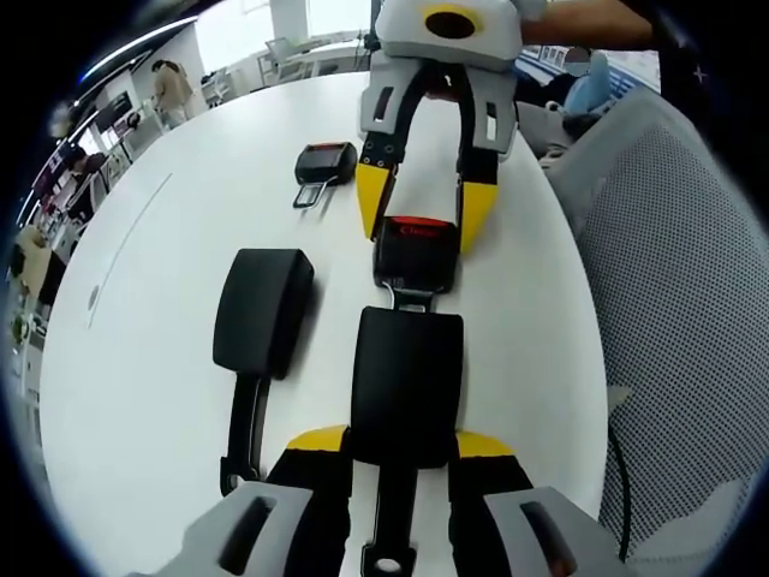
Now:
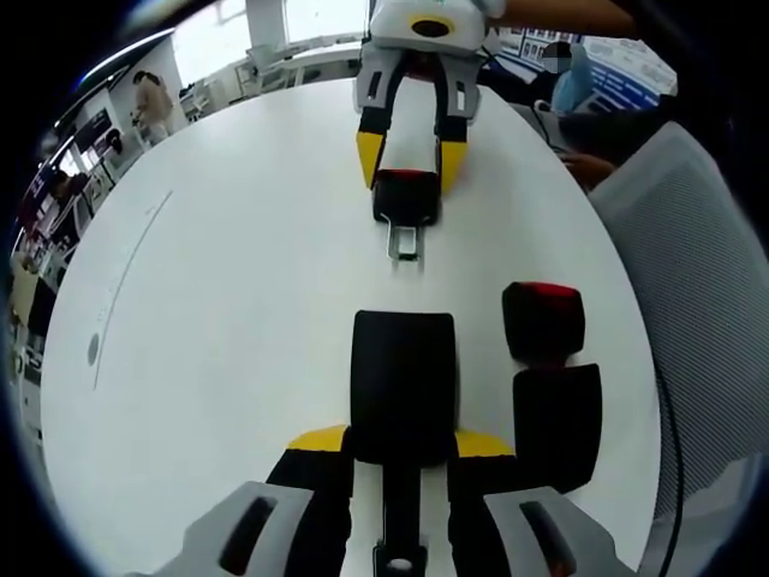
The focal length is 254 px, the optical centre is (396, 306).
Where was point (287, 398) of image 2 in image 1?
[203, 317]
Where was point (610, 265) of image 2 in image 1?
[556, 230]
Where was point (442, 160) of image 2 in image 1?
moved
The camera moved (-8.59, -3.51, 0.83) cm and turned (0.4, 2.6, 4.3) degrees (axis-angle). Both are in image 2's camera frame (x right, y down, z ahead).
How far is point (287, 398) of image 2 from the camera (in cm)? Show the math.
In image 1: (203, 317)
Lens distortion: too large to triangulate
Depth: about 13.7 cm
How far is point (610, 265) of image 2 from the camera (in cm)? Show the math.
In image 1: (556, 230)
Lens distortion: too large to triangulate
Depth: about 18.5 cm
